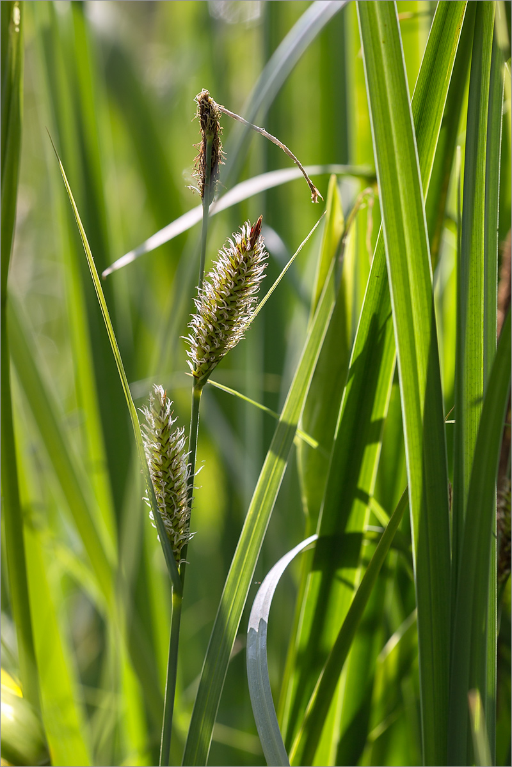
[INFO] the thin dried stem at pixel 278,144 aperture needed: 0.1 centimetres
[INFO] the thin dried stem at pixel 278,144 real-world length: 2.5 centimetres
